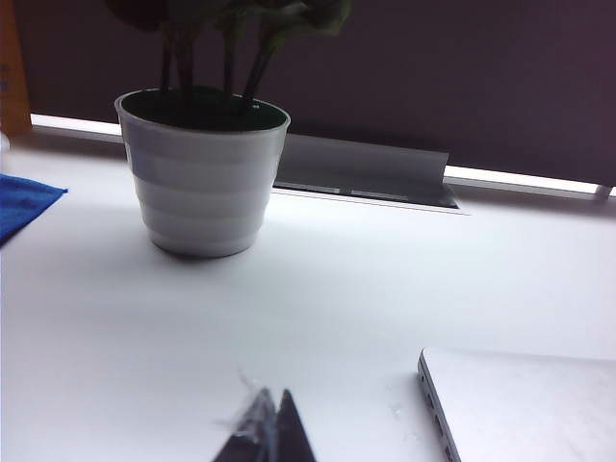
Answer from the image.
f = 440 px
(1) Is it the case that the shut laptop at column 525, row 405 is closer to the camera than the point at column 292, row 142?
Solution: yes
(2) Which would the camera see as farther away: the blue cloth at column 24, row 202 or the point at column 438, row 81?
Solution: point at column 438, row 81
(3) depth of the point at column 367, row 284
(in inches) Number only.
Solution: 16.6
(4) If I'm looking through this camera, how far away is the point at column 216, row 270? (in inches) Number only.
Solution: 16.0
(5) Work out how far the point at column 170, row 224 is from the camera's viewpoint. (in inches) Number only.
Solution: 15.8
(6) what is distance of the point at column 34, row 158 to the camera
(in inches) Number only.
Solution: 23.1
